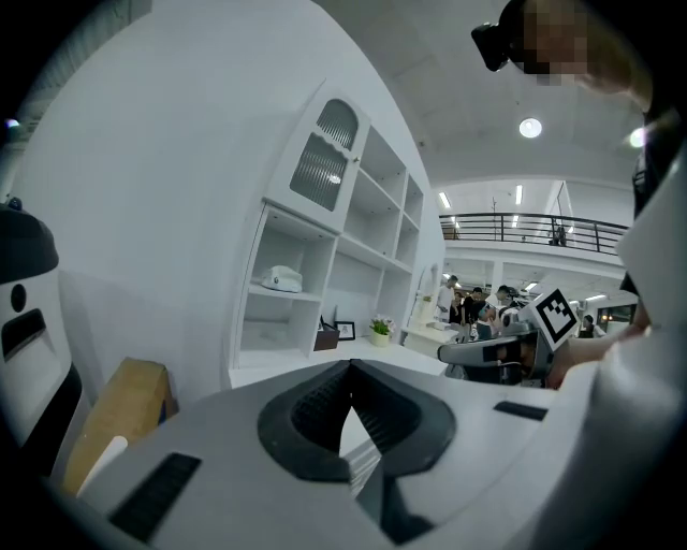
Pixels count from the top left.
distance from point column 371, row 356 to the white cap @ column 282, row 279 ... 60 centimeters
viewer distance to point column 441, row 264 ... 228 centimeters
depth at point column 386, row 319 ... 98 centimeters
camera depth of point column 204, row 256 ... 49 centimeters
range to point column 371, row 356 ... 78 centimeters
